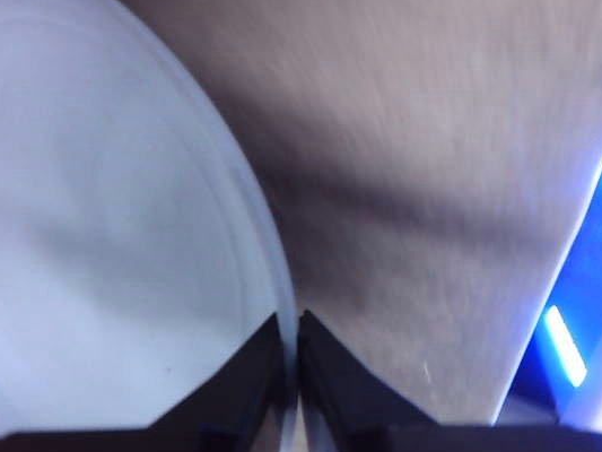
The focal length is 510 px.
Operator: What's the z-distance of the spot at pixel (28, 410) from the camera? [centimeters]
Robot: Somewhere near 19.0 centimeters.
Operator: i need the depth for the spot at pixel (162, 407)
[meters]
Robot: 0.166 meters, roughly.
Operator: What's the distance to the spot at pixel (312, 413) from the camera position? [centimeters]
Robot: The camera is 10.4 centimeters from the spot at pixel (312, 413).
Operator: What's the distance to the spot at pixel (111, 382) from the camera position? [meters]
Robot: The camera is 0.172 meters from the spot at pixel (111, 382).
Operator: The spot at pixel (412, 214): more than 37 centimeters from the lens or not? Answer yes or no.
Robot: no
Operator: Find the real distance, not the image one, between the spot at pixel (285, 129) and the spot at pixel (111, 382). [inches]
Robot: I get 4.1 inches.
